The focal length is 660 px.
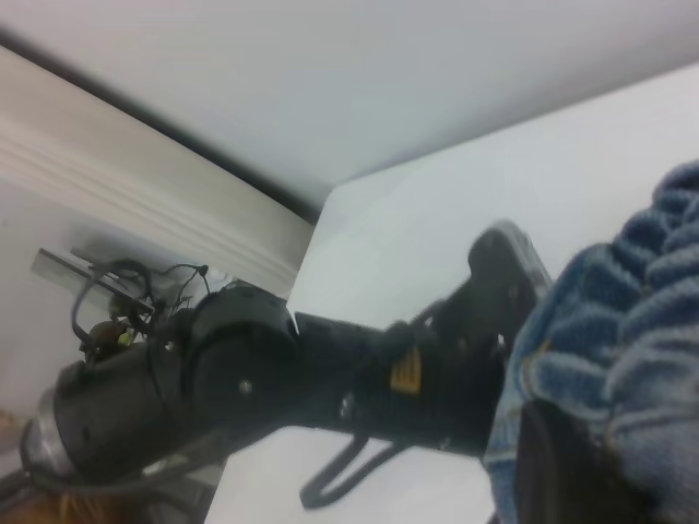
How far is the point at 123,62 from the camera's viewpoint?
2.981 ft

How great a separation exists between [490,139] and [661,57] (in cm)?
18.8

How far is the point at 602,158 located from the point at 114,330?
2.240 meters

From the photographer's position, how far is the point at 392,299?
0.749 m

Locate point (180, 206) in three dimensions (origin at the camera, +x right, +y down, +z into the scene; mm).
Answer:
(-245, -92, 1002)

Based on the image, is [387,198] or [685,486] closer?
[685,486]

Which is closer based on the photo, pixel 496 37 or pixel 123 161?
pixel 496 37

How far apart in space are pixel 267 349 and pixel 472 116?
1.715 feet

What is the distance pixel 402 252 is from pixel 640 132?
0.992ft

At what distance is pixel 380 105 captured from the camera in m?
0.791

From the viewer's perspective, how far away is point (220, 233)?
1.040m

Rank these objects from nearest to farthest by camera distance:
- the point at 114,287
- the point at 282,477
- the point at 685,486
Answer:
the point at 685,486, the point at 282,477, the point at 114,287

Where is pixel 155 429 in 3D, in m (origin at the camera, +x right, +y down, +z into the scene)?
(-0.087, 0.075, 0.311)

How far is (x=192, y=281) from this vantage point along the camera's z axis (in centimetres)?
200.1

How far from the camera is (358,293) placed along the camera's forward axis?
82.4 centimetres

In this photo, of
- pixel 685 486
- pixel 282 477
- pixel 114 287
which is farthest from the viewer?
pixel 114 287

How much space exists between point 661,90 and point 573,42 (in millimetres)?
93

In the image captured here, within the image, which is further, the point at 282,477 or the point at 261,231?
the point at 261,231

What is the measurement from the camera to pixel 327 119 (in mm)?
861

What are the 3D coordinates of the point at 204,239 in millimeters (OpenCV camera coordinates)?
(-219, -44, 1051)

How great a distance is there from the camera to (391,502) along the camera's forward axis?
60.5cm

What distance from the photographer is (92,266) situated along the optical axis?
2169 millimetres

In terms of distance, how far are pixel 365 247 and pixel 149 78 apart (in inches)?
15.08
